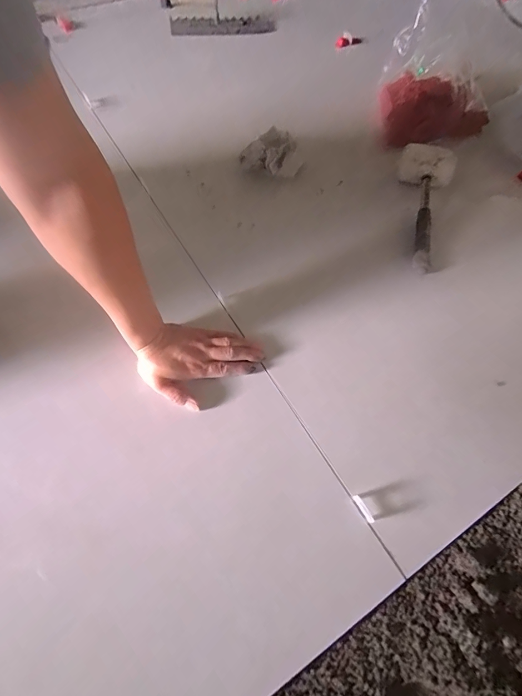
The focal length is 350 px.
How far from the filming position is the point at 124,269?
0.40 m

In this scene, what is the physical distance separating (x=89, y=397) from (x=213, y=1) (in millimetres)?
1123

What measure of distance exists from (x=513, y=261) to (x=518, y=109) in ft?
2.00

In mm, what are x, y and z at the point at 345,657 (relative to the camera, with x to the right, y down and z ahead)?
(90, 332, 376)

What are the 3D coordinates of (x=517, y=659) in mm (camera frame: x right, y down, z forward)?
(278, 337, 382)

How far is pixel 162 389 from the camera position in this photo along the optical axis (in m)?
0.47

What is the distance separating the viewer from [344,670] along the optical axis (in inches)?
14.63

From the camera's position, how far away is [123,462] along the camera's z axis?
824mm

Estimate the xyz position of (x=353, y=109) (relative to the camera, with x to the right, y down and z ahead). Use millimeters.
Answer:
(237, -617, 915)

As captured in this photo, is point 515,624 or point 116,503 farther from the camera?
point 116,503

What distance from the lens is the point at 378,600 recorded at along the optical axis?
1.319 feet

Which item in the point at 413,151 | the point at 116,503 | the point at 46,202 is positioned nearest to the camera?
the point at 46,202

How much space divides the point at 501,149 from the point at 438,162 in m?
0.30

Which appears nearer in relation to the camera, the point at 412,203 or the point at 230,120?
the point at 412,203

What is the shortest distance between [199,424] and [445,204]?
1304 millimetres

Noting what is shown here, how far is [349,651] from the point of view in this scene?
379 mm

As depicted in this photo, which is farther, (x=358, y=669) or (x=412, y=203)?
(x=412, y=203)

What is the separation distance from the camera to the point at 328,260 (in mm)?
940

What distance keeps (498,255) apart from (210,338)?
50.99 inches

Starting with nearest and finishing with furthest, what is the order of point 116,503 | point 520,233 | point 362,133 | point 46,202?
point 46,202
point 116,503
point 362,133
point 520,233

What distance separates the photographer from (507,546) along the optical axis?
433 mm

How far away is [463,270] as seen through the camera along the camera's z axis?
145.5 cm

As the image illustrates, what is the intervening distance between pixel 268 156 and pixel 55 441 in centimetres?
77.0
